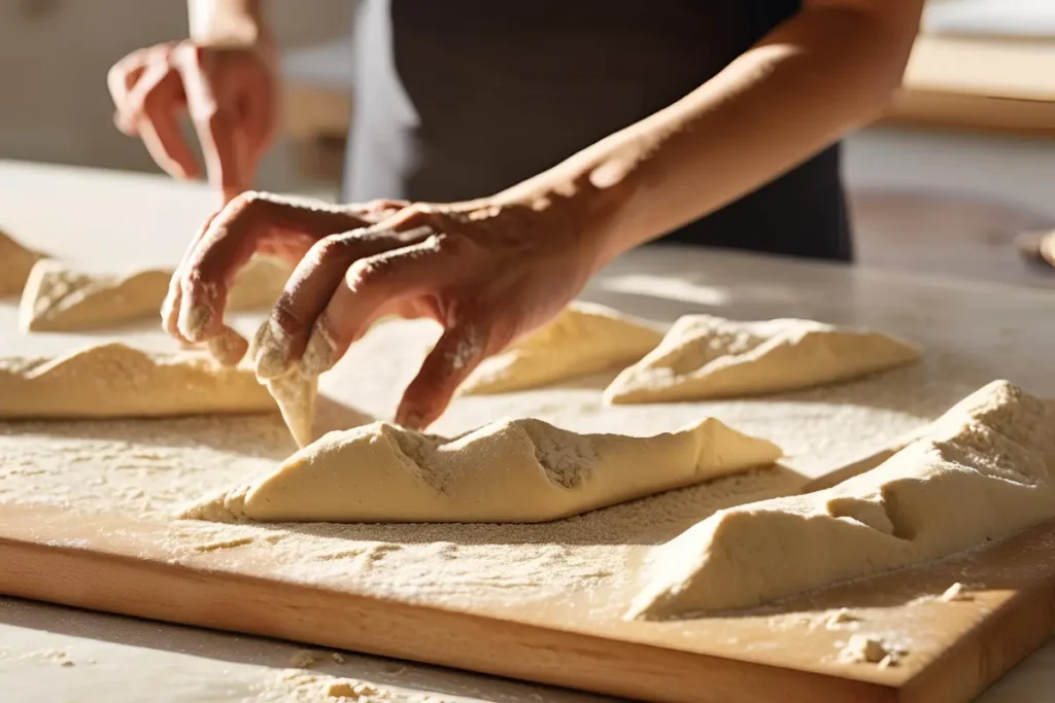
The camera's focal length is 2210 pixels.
Compare the raw dough at (x=484, y=473) with the dough crumb at (x=871, y=652) and say which is bigger. -> raw dough
What is the depth value of the raw dough at (x=484, y=473) (centimeters)? Round it. Leave out the unit. -> 82
If I'm looking through this camera, how far away is the dough crumb at (x=871, y=652) (centimeters)? Round it. Leave out the unit. -> 72
